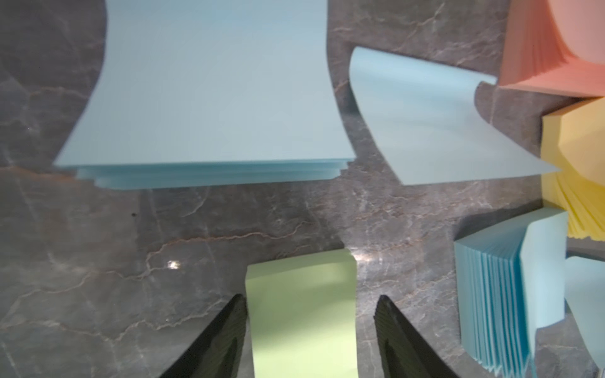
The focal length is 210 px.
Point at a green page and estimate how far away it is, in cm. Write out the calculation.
Pixel: (299, 290)
Edges: (249, 315), (355, 313)
Span in the image = √((355 − 249)² + (315 − 313)²) = 106 px
True span ≈ 4.9 cm
Depth = focal length × true span ÷ span in the image = 210 × 4.9 ÷ 106 = 9.7 cm
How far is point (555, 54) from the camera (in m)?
0.099
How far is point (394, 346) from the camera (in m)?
0.069
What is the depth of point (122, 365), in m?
0.094
